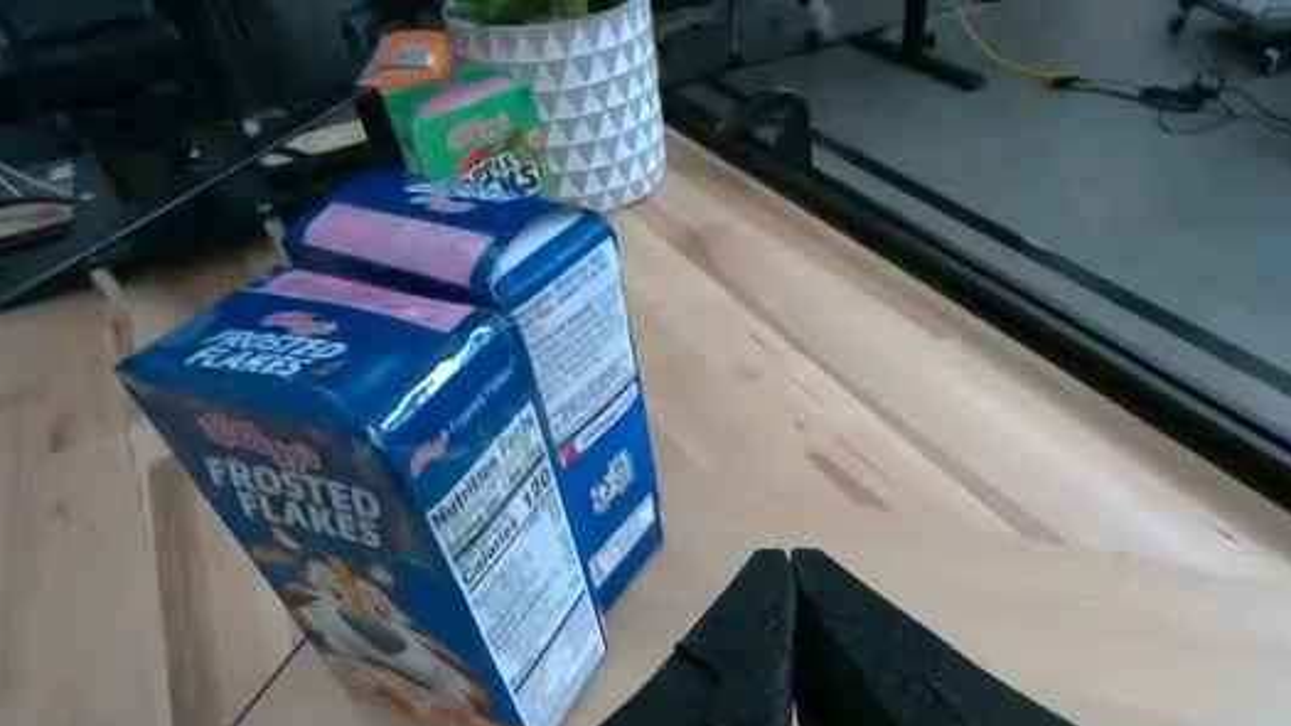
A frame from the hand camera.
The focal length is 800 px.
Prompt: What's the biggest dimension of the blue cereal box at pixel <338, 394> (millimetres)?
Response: 136mm

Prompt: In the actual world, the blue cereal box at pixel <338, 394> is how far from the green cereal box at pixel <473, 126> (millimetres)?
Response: 306mm

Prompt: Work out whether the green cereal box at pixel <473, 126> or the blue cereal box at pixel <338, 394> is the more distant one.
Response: the green cereal box

